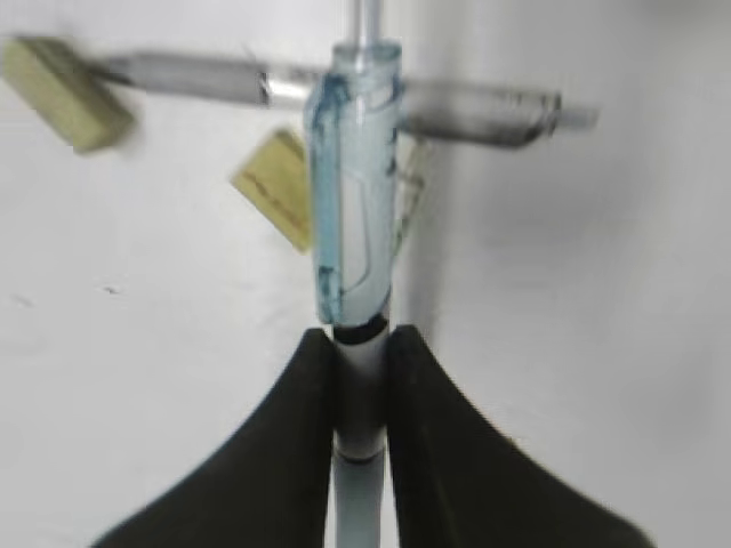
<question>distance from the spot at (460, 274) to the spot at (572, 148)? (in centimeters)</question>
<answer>Roughly 5.2 cm in a straight line.</answer>
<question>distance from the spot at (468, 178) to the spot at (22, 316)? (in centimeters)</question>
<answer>Roughly 16.1 cm in a straight line.</answer>
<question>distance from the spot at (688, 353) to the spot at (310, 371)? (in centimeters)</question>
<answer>Roughly 15.3 cm in a straight line.</answer>
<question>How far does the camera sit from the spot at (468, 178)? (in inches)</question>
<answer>I'd say 6.8 in.</answer>
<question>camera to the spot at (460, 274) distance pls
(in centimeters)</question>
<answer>18.6 cm, roughly.</answer>
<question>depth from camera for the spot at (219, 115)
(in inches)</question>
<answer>The camera is 6.7 in from the spot at (219, 115).</answer>
